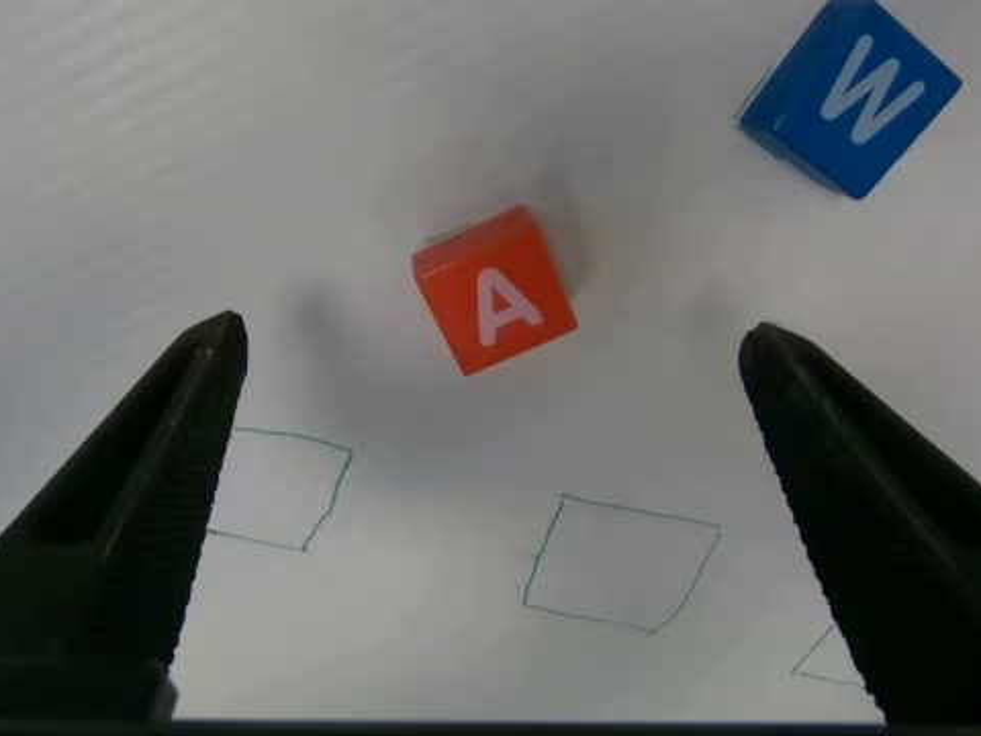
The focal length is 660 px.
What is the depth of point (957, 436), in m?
0.202
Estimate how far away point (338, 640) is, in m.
0.220
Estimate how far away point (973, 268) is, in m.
0.174
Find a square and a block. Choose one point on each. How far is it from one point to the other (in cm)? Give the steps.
Square: at (624, 555), depth ≈ 21.3 cm
Block: at (861, 88), depth ≈ 13.5 cm
Difference in the image plane ≈ 12.1 cm
Depth difference = 21.3 − 13.5 = 7.8 cm
Straight-line distance = √(difference in the image plane² + depth difference²) = √(12.1² + 7.8²) = 14.4 cm
